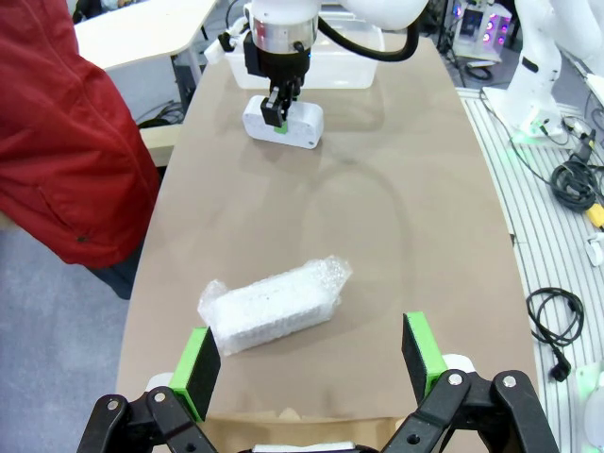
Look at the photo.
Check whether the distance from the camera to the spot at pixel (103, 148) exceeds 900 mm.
no

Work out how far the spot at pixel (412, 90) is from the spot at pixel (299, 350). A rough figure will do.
around 59 cm

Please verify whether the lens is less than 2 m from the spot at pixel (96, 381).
yes

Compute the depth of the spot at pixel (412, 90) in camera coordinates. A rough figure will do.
around 69 cm

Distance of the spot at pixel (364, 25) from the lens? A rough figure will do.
around 68 cm

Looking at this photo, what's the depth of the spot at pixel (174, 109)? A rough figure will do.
around 200 cm

